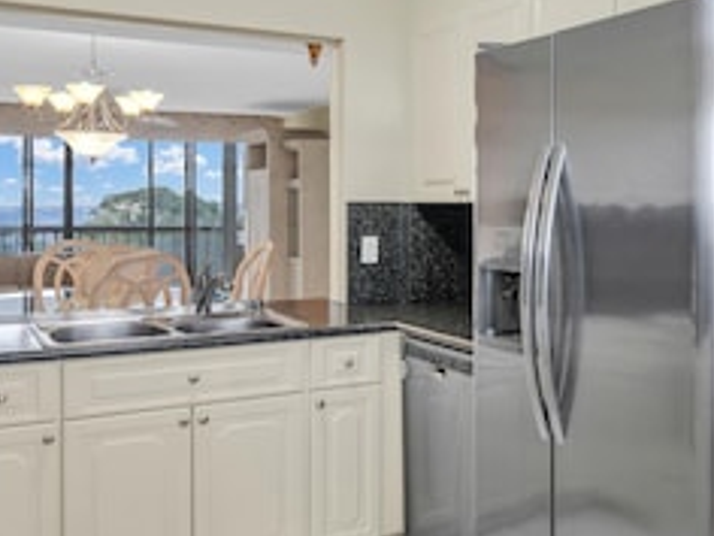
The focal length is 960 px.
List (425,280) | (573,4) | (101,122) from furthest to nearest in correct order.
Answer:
(101,122) > (425,280) > (573,4)

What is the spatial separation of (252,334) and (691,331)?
200 centimetres

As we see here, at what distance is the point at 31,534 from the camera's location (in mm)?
3325

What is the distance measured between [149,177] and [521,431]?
32.5 feet

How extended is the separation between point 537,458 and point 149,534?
1.58 meters

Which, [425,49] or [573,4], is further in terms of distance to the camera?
[425,49]

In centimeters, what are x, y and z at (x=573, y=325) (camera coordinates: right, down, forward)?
(50, 13, 218)

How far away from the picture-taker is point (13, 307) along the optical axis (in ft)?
15.6

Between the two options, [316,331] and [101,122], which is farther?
[101,122]

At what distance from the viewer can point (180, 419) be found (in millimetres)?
3477

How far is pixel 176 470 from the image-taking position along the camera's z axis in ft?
11.4

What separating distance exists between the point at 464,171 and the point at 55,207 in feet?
28.6

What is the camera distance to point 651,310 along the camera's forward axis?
1946mm

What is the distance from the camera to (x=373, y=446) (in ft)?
12.4

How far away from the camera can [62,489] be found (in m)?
3.35

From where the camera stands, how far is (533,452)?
7.82 ft

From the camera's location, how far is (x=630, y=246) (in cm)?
201

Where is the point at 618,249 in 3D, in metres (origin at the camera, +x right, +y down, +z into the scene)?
(0.57, -0.04, 2.04)

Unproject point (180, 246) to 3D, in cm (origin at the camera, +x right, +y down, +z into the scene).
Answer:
(-194, -27, 1215)

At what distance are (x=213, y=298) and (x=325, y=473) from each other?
104 centimetres

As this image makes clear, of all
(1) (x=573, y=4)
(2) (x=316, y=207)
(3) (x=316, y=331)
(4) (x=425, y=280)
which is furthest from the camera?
(2) (x=316, y=207)

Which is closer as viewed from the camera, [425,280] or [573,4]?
[573,4]

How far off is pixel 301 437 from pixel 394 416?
0.37 metres
